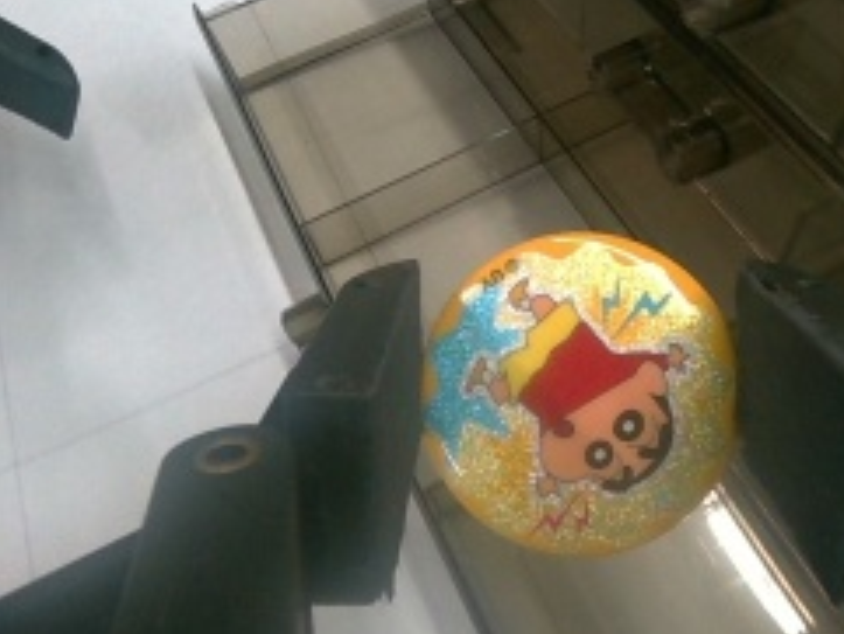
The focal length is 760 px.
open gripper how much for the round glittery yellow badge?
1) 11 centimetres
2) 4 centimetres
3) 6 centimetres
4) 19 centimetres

2

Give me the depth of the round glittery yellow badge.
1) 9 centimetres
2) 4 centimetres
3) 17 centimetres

1

